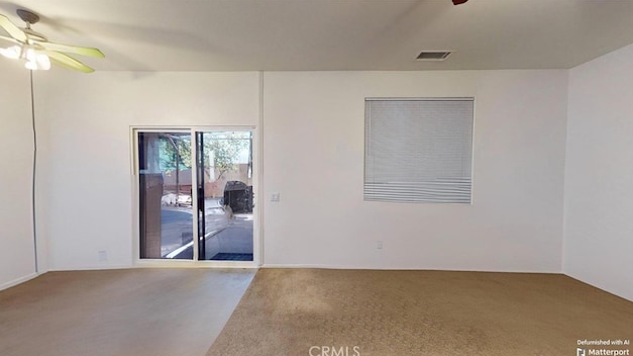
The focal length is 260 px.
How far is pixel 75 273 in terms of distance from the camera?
3569mm

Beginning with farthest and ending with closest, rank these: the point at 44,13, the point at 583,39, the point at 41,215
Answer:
1. the point at 41,215
2. the point at 583,39
3. the point at 44,13

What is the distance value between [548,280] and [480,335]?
1.95 metres

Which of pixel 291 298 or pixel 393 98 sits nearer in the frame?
pixel 291 298

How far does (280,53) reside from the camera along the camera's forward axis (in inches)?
121

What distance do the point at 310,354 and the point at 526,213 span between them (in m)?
3.49

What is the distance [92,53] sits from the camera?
2.42 meters

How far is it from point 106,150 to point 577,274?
21.8ft

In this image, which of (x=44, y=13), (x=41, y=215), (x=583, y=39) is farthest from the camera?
(x=41, y=215)

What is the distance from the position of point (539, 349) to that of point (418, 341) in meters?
0.96

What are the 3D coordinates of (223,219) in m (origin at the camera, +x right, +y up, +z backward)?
(-1.39, -0.63, -3.89)

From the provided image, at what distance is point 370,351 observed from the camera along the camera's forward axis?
81.6 inches

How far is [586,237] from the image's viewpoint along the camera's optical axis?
131 inches

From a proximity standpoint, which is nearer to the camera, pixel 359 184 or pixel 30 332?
pixel 30 332

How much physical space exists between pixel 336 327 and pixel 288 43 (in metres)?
2.90

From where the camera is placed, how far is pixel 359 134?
3.73 meters

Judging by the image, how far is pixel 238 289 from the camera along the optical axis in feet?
10.2

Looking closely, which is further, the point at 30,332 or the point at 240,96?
the point at 240,96

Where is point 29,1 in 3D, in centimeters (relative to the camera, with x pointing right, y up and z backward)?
(-233, 143, -211)

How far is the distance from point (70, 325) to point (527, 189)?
18.0 feet

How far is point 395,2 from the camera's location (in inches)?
84.2

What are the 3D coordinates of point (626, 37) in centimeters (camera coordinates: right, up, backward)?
(321, 145, -272)

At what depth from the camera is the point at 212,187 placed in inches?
152
